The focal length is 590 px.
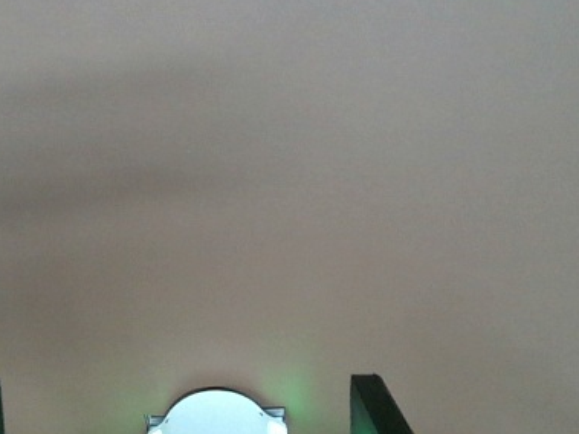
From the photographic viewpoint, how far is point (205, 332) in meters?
0.758

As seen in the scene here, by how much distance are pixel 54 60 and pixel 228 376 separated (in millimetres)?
454

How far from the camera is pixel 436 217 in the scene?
0.722m

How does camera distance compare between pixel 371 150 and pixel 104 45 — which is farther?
pixel 371 150

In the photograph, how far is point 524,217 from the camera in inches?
28.87

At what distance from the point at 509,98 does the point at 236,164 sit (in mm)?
309

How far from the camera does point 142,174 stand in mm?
665

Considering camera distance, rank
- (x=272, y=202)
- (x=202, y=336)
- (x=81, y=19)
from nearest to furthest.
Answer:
(x=81, y=19)
(x=272, y=202)
(x=202, y=336)

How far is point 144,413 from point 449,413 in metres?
0.410

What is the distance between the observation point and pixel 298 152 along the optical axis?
2.205ft

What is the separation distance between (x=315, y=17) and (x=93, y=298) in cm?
42.7

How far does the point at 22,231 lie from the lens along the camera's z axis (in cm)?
67.9

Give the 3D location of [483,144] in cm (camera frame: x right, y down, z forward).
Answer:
(21.6, -8.3, 69.1)

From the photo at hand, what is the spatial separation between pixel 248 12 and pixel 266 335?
0.398 meters

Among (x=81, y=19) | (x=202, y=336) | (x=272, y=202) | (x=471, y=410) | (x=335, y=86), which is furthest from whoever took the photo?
(x=471, y=410)

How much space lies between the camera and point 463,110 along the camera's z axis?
0.672 m

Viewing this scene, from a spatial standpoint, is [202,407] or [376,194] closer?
[376,194]

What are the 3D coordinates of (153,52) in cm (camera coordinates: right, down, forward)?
(-14.6, -17.6, 61.1)

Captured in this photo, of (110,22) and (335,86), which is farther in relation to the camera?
(335,86)

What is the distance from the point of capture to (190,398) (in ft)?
2.574

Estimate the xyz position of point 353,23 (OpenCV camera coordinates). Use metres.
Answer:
(0.067, -0.204, 0.621)

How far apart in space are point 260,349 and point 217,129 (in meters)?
0.296

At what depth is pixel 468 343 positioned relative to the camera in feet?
2.620
